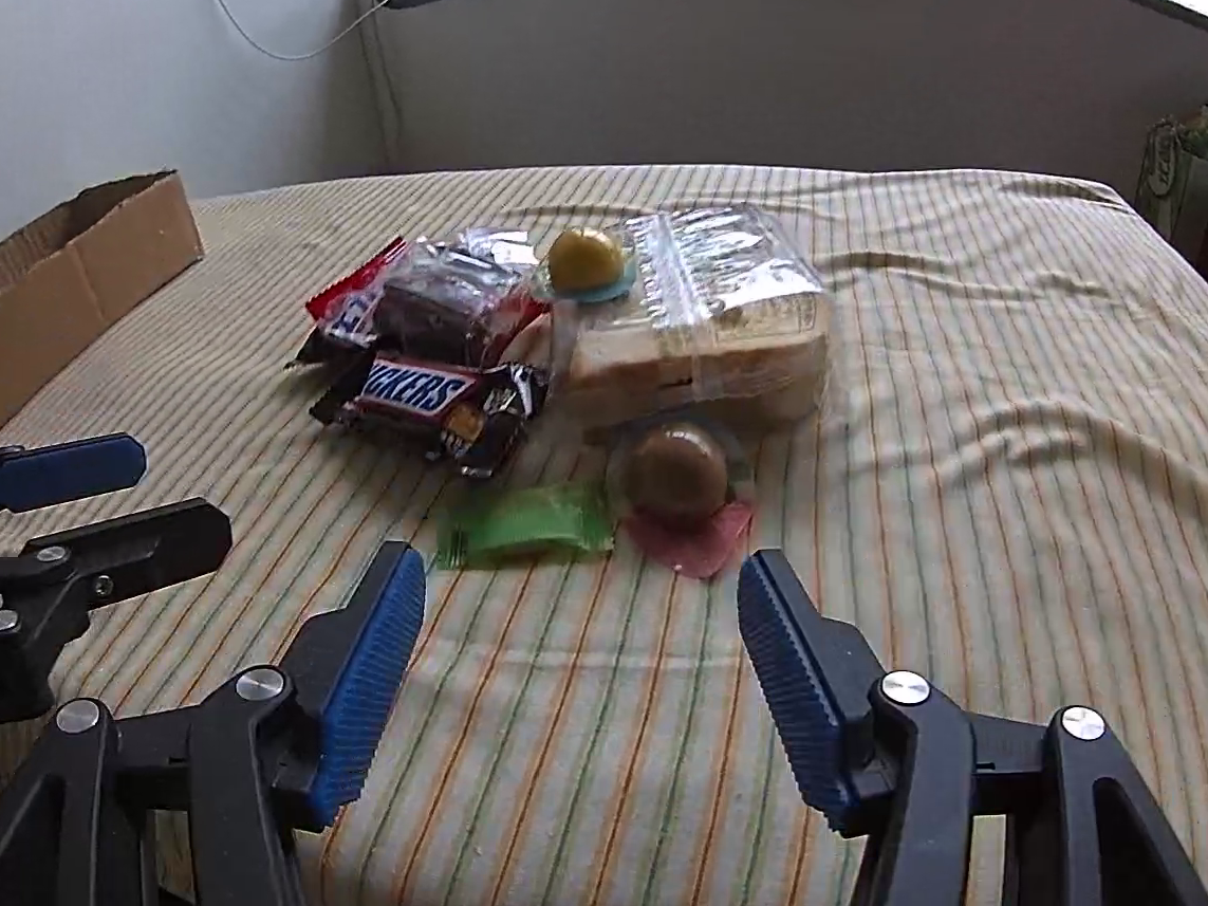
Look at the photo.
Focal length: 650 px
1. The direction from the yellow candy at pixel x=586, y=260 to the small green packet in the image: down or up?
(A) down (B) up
A
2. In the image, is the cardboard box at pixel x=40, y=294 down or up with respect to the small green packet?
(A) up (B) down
A
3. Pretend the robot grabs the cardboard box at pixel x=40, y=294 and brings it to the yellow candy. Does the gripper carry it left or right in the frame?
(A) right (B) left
A
